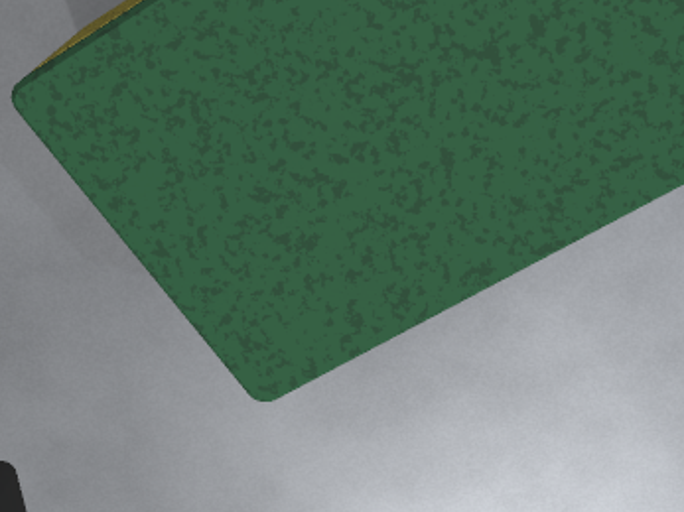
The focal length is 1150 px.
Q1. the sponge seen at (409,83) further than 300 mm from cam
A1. No.

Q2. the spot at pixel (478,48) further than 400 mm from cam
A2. No.

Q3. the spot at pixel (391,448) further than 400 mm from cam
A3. No.

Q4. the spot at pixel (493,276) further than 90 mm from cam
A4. Yes.

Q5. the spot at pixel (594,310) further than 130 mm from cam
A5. Yes.

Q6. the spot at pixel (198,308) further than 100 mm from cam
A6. Yes.

